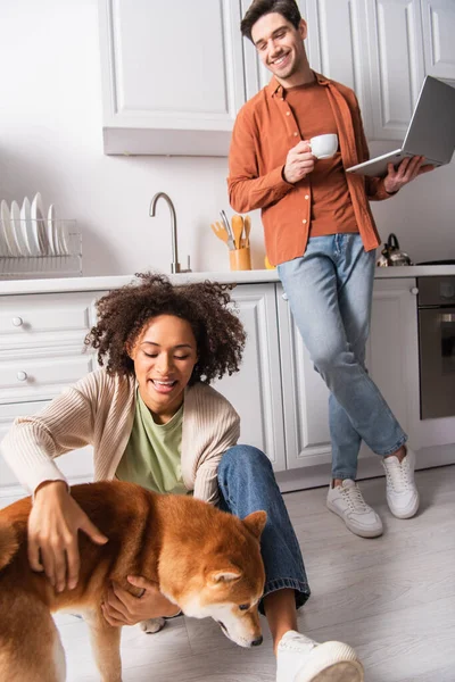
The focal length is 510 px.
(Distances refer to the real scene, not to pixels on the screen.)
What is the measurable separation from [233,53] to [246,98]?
0.18 meters

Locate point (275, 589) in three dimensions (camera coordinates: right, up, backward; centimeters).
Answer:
(9, -44, -90)

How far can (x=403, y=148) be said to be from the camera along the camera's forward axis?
158 cm

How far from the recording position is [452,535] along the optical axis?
5.06 feet

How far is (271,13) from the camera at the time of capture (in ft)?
5.32

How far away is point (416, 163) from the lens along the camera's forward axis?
168 centimetres

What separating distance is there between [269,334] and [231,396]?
27 cm

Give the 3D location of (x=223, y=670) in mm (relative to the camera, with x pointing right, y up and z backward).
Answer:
(-8, -662, -1021)

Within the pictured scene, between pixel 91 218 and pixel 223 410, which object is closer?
pixel 223 410

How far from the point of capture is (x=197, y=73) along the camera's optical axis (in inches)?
81.0

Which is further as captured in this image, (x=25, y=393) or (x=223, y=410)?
(x=25, y=393)

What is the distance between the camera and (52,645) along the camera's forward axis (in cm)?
73

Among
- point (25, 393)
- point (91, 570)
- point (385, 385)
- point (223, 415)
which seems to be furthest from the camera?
point (385, 385)

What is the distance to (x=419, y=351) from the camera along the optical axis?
210 centimetres

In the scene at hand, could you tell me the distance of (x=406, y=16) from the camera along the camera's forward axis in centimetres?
233

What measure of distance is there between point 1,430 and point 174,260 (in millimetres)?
1004

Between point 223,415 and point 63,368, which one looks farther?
point 63,368

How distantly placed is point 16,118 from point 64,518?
2.07 m

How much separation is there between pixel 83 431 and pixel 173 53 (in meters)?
1.65

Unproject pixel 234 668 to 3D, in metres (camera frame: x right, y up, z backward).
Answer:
(0.01, -0.66, -1.02)

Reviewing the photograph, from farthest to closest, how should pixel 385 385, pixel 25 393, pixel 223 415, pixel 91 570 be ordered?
pixel 385 385, pixel 25 393, pixel 223 415, pixel 91 570

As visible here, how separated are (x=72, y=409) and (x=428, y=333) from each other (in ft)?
5.21

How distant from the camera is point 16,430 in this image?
0.91 m
